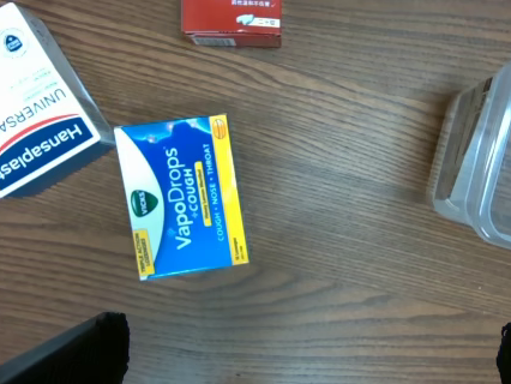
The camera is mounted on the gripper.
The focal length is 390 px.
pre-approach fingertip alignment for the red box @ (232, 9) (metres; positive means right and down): [-0.057, -0.072]
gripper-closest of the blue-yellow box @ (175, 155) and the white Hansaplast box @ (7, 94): blue-yellow box
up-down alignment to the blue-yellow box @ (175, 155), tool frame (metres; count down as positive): 0.023
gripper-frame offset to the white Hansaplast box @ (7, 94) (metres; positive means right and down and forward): [-0.204, -0.021, 0.191]
